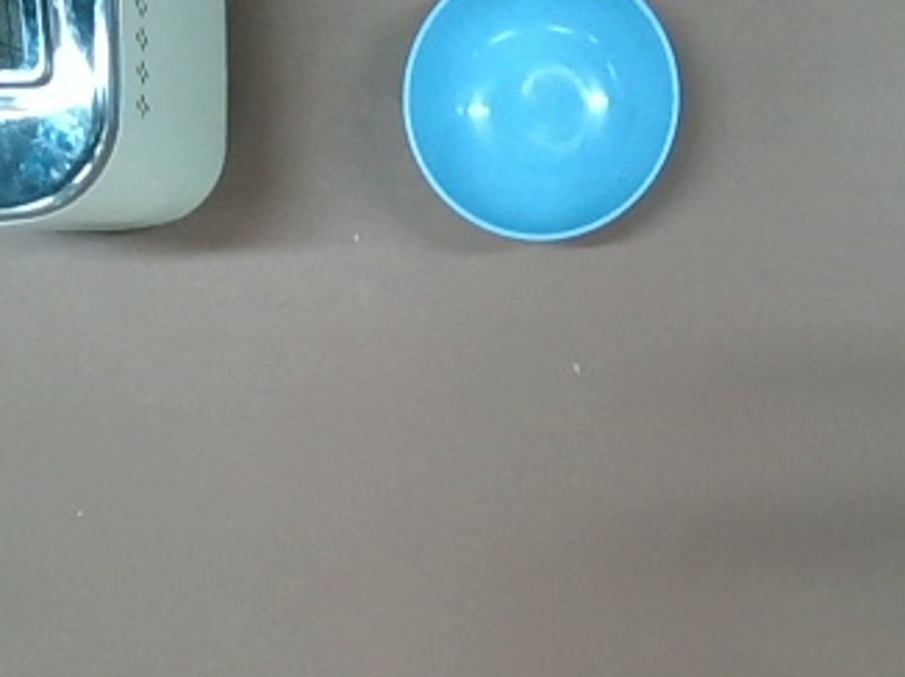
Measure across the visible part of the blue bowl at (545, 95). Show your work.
True size ~ 13.6 cm
Edge pixels: (403, 98), (678, 98)
Apparent size = 678 - 403 = 275 px
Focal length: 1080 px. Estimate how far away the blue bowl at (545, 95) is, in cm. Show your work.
Depth = focal length * true size / apparent size = 1080 * 13.6 / 275 = 53.4 cm
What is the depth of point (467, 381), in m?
0.594
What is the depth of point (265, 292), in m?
0.587
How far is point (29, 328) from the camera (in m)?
0.591
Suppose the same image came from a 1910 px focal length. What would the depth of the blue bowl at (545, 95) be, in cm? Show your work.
Depth = focal length * true size / apparent size = 1910 * 13.6 / 275 = 94.5 cm
